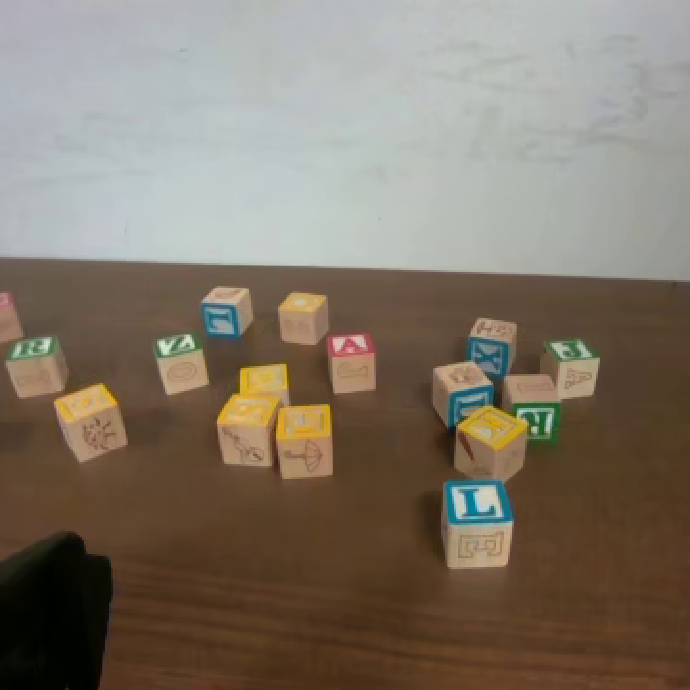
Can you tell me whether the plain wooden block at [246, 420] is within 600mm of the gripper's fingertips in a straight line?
Yes.
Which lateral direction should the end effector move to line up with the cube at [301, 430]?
Left.
